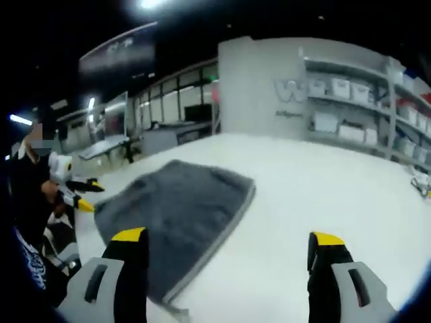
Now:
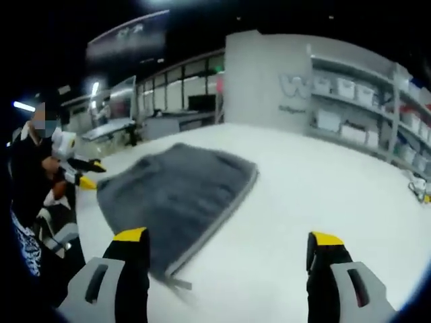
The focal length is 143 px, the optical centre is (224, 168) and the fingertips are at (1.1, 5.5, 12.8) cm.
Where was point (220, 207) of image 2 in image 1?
[216, 230]
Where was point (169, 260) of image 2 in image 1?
[166, 287]
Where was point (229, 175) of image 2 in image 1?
[225, 195]
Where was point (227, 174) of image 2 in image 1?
[223, 193]
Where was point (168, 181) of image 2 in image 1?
[164, 202]
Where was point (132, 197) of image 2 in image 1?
[128, 222]
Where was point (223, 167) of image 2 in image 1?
[219, 186]
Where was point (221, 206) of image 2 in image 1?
[217, 229]
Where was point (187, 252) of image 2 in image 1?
[184, 278]
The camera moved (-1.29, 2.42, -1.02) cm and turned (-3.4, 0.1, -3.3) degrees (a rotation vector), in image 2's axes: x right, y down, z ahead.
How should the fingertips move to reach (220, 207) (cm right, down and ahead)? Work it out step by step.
Same point in image 1: (216, 230)
Lens distortion: too large to triangulate
Depth ≈ 24.8 cm
Right of the camera ≈ -0.7 cm
Down from the camera ≈ 7.0 cm
Offset = (right, down, depth) - fingertips = (-0.7, 7.0, 24.8) - (1.1, 5.5, 12.8) = (-1.8, 1.5, 12.0) cm
Would the fingertips close on that exact spot? no
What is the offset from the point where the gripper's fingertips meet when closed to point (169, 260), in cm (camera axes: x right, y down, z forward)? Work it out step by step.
Same point in image 1: (166, 287)
Lens distortion: too large to triangulate
Depth ≈ 14.2 cm
Right of the camera ≈ -6.9 cm
Down from the camera ≈ 11.6 cm
Offset = (right, down, depth) - fingertips = (-6.9, 11.6, 14.2) - (1.1, 5.5, 12.8) = (-8.0, 6.1, 1.4) cm
Would the fingertips close on that exact spot? no
